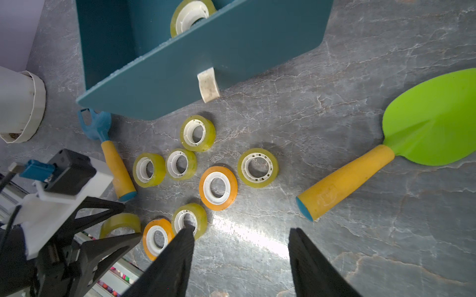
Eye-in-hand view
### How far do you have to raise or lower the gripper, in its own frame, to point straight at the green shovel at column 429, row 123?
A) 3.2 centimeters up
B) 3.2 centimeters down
A

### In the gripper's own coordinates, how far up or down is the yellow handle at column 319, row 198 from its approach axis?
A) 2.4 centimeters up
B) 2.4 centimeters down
B

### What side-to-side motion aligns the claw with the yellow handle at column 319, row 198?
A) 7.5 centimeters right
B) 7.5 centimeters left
A

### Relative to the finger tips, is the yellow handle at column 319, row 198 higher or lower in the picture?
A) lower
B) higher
B

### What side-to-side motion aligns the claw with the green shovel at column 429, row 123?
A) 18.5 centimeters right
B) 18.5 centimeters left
A

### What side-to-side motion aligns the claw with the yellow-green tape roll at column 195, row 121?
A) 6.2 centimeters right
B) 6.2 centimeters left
B

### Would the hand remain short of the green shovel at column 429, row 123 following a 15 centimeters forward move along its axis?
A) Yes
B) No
B

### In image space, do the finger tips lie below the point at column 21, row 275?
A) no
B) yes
A

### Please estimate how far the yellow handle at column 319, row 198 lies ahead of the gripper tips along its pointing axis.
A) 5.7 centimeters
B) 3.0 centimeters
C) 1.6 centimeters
A

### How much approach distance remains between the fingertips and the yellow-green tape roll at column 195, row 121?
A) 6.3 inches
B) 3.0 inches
A

